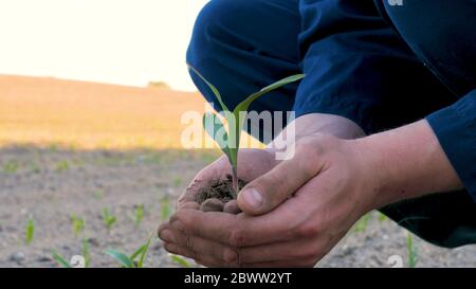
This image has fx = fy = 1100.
the small green sprout in field located at (234, 121) z distance from camera ... 901 millimeters
the clump of soil located at (219, 196) z distance from camera ... 950 millimeters
the spot at (365, 88) z distance from camera ... 1093 millimeters
the spot at (234, 123) z distance from camera ... 901 millimeters
the spot at (209, 228) z distance from camera ... 866 millimeters
